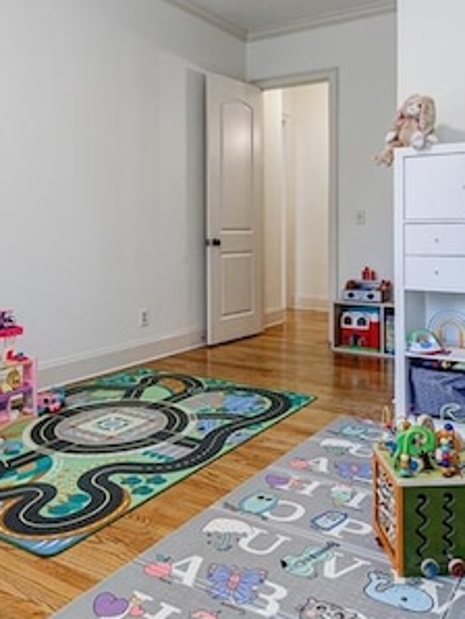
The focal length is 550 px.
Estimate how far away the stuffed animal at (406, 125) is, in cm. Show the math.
Edge pixels: (420, 94), (387, 166)
Physical size ≈ 38.9 cm
Size in pixels = √((420 - 387)² + (166 - 94)²) = 79 px
Distance = focal length · physical size / size in pixels = 550 · 38.9 / 79 = 270.8 cm
